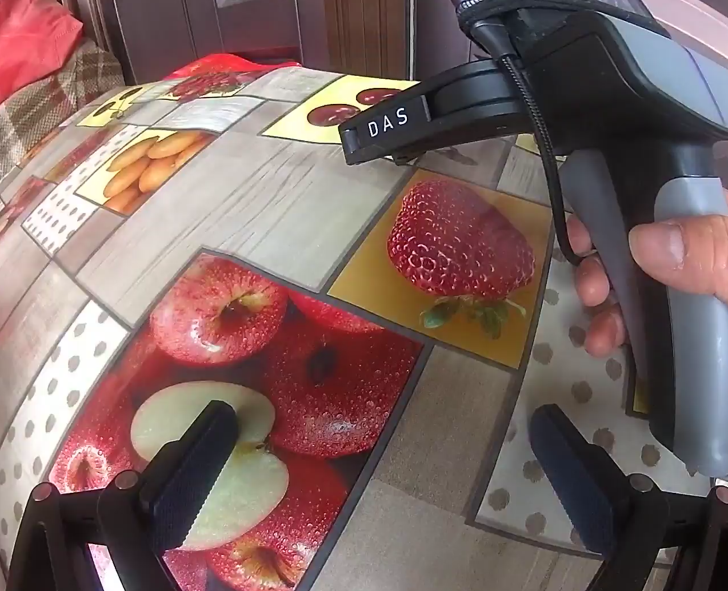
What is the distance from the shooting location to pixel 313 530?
9.0 centimetres

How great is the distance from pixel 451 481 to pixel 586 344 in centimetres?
7.2

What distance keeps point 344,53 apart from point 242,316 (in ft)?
1.374

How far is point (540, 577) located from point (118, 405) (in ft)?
0.550

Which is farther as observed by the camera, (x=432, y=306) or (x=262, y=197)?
(x=262, y=197)

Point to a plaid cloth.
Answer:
[17, 126]

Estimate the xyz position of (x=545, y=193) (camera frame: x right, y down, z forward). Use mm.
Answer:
(102, -59, 175)

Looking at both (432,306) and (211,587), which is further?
(432,306)

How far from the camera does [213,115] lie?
10.36 inches

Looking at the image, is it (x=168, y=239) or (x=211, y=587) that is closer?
(x=211, y=587)

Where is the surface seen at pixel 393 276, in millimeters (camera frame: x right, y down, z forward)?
(12, -8, 145)

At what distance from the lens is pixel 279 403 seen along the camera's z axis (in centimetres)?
11.5

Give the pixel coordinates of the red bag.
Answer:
(17, 35)

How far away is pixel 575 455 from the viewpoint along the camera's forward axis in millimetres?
72

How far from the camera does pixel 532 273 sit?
5.59 inches

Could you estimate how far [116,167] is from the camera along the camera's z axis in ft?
0.781

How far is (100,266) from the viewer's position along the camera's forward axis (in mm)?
167

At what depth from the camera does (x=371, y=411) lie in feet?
0.369

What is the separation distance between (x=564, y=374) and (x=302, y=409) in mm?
96
